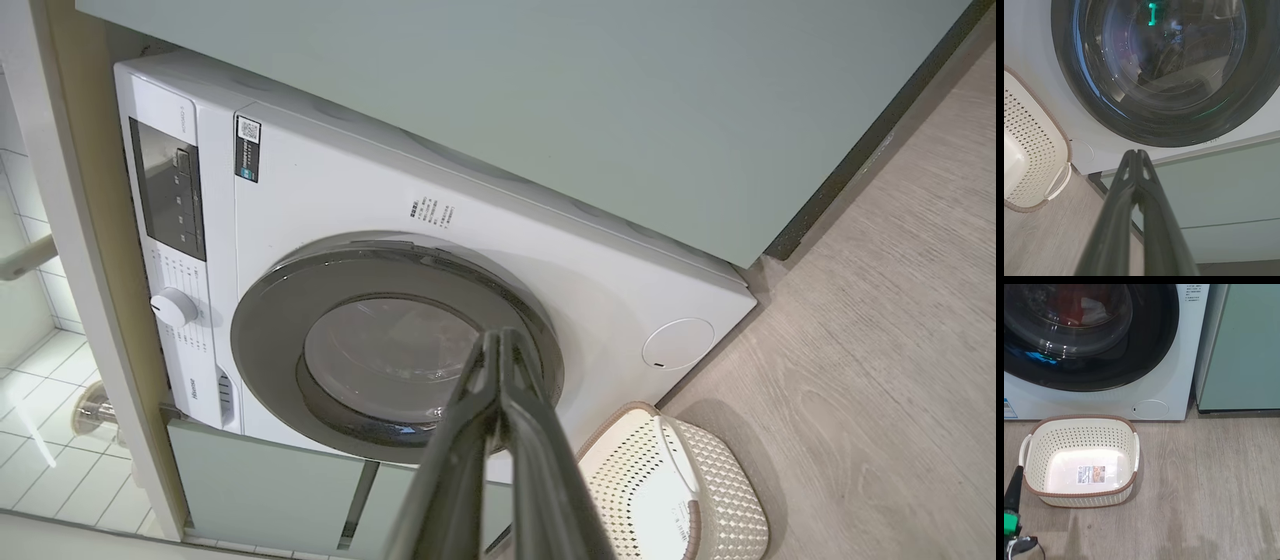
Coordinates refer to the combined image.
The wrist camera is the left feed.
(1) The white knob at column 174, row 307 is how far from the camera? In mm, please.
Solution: I'd estimate 519 millimeters.
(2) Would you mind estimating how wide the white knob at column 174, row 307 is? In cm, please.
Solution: It's about 5.6 centimeters across.
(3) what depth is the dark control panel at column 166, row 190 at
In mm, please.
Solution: Roughly 441 millimeters from the viewpoint.
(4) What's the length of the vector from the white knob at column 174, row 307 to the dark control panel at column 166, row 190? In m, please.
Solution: I get 0.175 meters.
